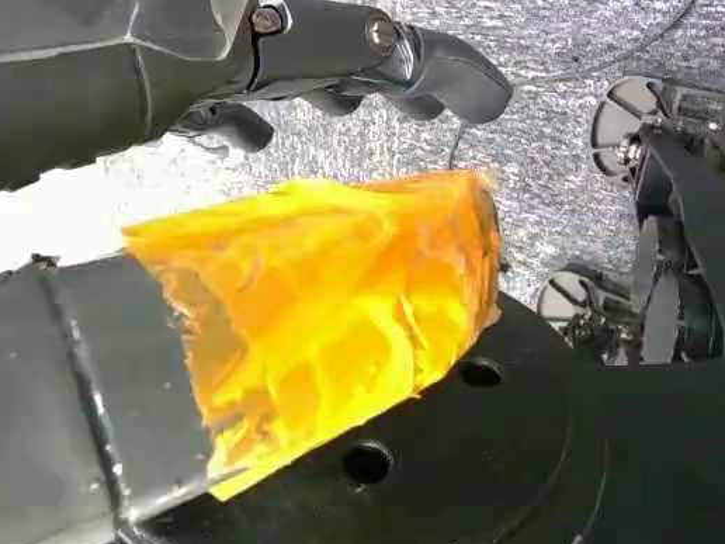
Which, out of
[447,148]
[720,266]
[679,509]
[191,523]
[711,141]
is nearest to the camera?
[191,523]

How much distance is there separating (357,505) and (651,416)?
0.409 feet

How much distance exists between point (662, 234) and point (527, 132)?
357 mm

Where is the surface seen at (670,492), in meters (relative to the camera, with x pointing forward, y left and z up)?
(0.163, -0.082, -0.059)

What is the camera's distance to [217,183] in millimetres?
1065

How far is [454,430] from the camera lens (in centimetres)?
11.5

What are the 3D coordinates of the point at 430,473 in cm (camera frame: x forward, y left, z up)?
(10.7, -1.2, -3.5)

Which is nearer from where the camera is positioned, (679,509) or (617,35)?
(679,509)

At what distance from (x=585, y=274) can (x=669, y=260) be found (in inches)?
14.32

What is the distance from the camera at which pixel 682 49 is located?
1.786 ft

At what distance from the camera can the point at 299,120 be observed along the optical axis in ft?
2.935

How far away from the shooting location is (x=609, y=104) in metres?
0.594

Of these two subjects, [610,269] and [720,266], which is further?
[610,269]

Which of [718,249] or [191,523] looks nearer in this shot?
[191,523]

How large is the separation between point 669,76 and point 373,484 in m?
0.571

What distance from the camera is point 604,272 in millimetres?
671

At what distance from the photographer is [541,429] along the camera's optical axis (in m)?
0.119

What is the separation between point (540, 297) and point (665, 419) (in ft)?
1.804

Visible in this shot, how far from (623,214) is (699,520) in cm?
52.9

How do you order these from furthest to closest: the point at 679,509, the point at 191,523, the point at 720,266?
the point at 720,266 → the point at 679,509 → the point at 191,523

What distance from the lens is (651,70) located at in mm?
567

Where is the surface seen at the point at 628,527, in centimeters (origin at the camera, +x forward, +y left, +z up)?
(15.3, -6.7, -6.4)

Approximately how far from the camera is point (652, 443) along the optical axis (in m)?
0.178
